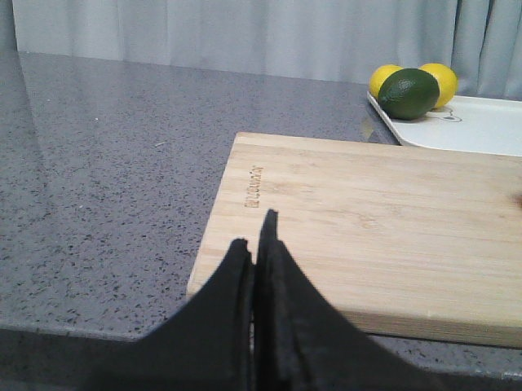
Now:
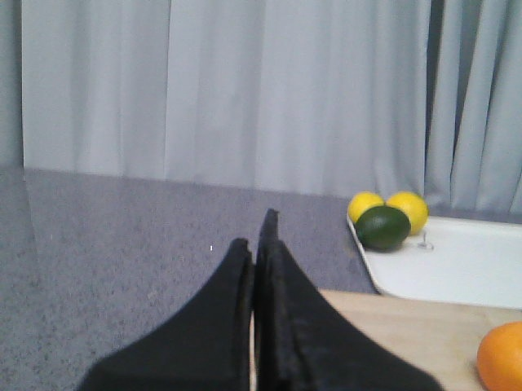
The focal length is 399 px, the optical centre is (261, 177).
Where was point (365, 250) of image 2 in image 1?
[389, 117]
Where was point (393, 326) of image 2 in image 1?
[424, 167]
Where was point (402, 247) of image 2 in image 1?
[428, 119]
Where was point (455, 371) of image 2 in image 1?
[496, 200]
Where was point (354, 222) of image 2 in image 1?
[376, 94]
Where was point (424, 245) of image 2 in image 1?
[451, 118]
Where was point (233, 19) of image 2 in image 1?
out of view
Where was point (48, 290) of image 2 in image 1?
[46, 139]
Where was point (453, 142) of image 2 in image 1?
[486, 18]
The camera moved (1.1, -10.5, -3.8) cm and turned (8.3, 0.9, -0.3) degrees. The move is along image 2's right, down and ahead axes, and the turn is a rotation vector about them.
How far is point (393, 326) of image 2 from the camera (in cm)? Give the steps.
In image 1: (424, 167)
Lens distortion: small
With the camera's turn undone = (424, 167) rotated by (-8.3, -0.9, 0.3) degrees = (418, 226)
Disparity in y = 226 - 326 = -100 px
Pixels from centre = 226 - 177 = 49 px
Depth = (focal length * move down - pixels from centre * move ahead) / disparity = (399 * (-10.5) - 49 * (-3.8)) / (-100) = (-4189.5 - (-186.2)) / (-100) = -4003.3 / (-100) = 40.0 cm
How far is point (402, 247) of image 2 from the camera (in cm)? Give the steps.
In image 1: (428, 119)
Lens distortion: small
With the camera's turn undone = (428, 119) rotated by (-8.3, -0.9, 0.3) degrees = (419, 178)
Disparity in y = 178 - 247 = -69 px
Pixels from centre = 178 - 177 = 1 px
Depth = (focal length * move down - pixels from centre * move ahead) / disparity = (399 * (-10.5) - 1 * (-3.8)) / (-69) = (-4189.5 - (-3.8)) / (-69) = -4185.7 / (-69) = 60.7 cm
